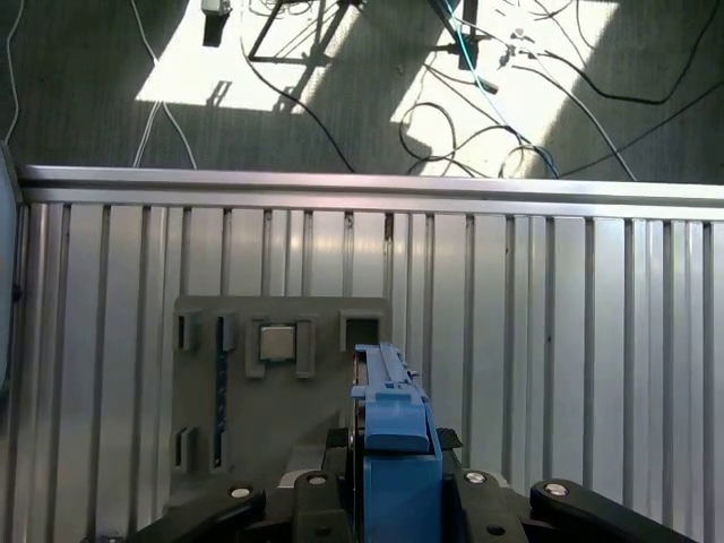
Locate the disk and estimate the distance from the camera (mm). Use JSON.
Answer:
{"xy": [393, 434], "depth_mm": 121}

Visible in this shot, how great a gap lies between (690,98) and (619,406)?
4.350 ft

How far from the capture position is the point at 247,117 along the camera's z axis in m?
1.294

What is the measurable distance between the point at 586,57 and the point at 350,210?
4.126 ft

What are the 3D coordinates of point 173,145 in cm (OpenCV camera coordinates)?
(-53.6, -37.9, 129.0)

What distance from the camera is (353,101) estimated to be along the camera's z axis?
130.0 centimetres

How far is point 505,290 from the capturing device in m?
0.442

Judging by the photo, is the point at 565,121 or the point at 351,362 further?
the point at 565,121

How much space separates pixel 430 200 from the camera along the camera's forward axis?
0.444 m

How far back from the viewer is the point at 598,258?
44.4cm

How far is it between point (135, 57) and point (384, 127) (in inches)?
29.82

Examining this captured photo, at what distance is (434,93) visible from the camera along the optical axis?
1.305 m

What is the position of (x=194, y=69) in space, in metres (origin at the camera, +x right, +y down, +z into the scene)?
(-0.482, -0.604, 1.299)

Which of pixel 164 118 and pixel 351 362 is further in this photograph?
pixel 164 118

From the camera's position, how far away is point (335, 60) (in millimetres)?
1303

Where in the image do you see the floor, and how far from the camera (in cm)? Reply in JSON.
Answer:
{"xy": [475, 92], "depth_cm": 130.7}

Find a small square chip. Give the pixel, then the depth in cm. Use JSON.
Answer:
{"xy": [274, 343], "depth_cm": 41.8}

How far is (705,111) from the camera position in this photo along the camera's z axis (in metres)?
1.324

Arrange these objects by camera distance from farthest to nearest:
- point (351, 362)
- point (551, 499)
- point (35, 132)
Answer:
point (35, 132) → point (351, 362) → point (551, 499)
